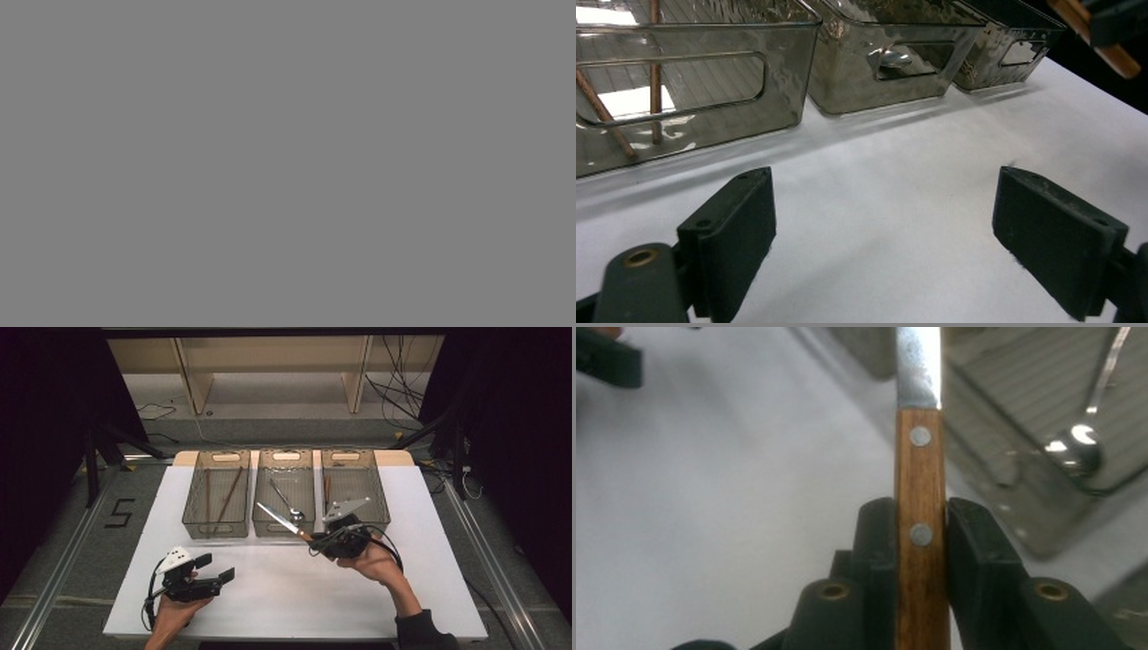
From the look of it, the wooden-handled steel knife located at (920, 467) is 0.091 m from the camera.
In this image, the depth of the surface at (646, 462) is roughly 0.274 m.
The camera sees the surface at (953, 537) at a depth of 0.084 m.
The distance of the surface at (953, 537) from the wooden-handled steel knife located at (920, 467) is about 0.018 m.
The z-distance from the camera to the surface at (724, 512) is 0.246 m.
Between the surface at (784, 572) and the surface at (637, 397), the one more in the foreground is the surface at (784, 572).
